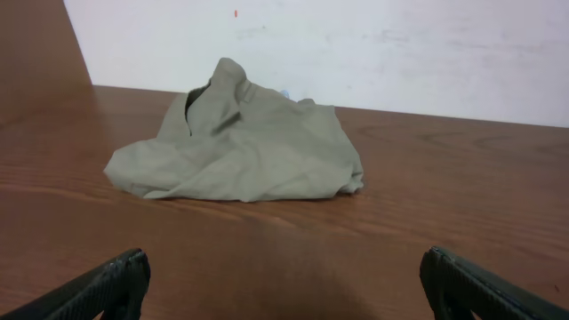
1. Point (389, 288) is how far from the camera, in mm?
~266 millimeters.
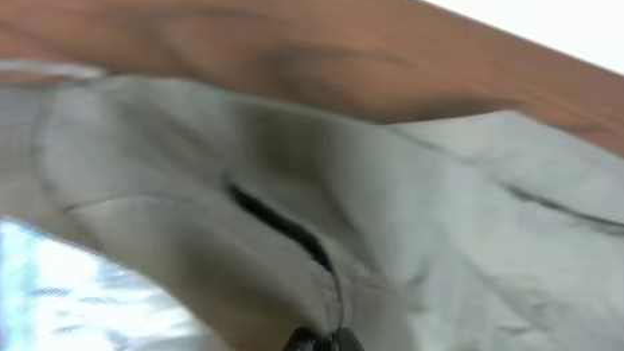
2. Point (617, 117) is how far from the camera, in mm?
~381 millimeters.
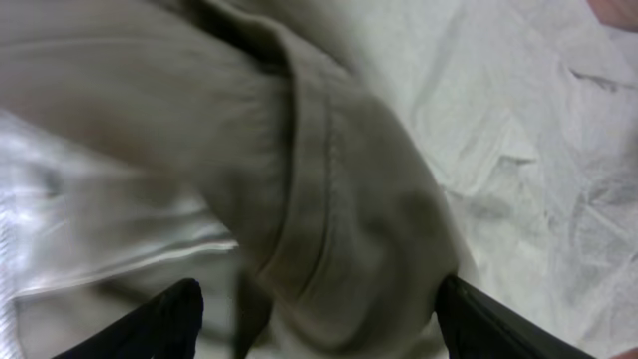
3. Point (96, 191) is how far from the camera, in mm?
~112 millimeters.
